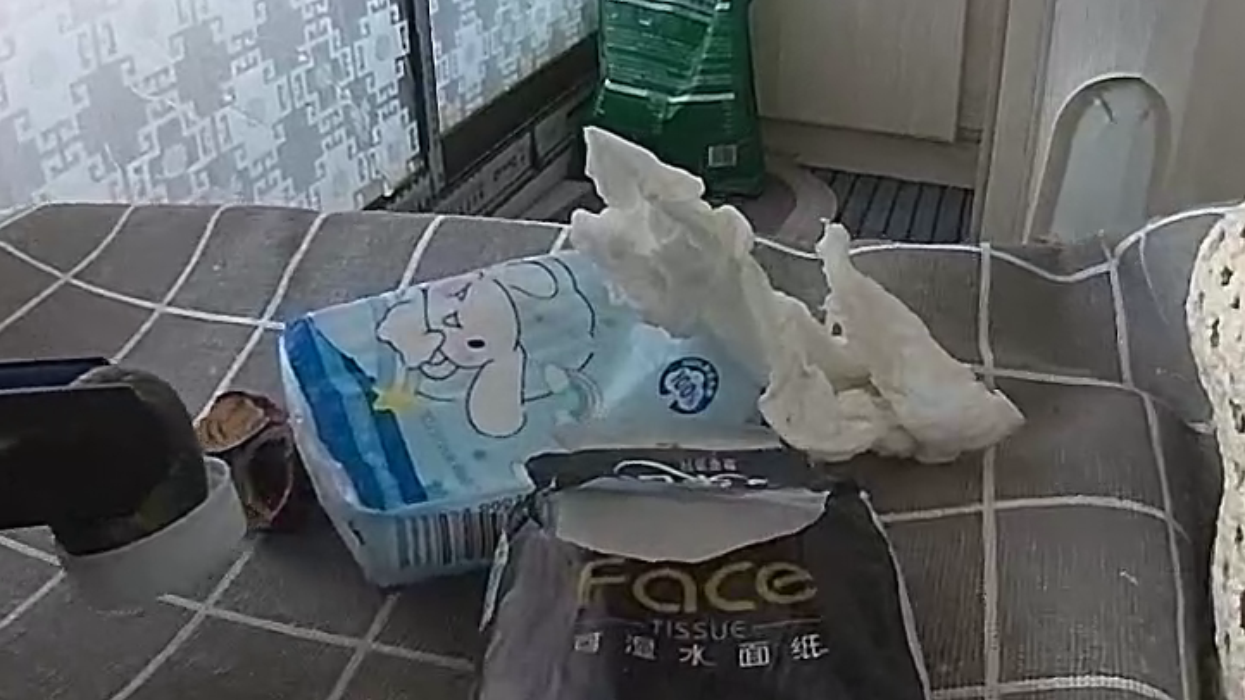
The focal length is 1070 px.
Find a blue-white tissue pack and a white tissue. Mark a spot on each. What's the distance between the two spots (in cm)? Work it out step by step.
Blue-white tissue pack: at (419, 399), depth ≈ 17.9 cm
White tissue: at (850, 383), depth ≈ 17.8 cm
Gap in the image plane ≈ 7.3 cm
Depth gap = 17.9 - 17.8 = 0.1 cm
Total distance = √(gap in the image plane² + depth gap²) = √(7.3² + 0.1²) = 7.3 cm
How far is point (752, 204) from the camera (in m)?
1.370
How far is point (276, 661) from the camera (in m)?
0.161
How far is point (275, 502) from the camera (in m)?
0.187
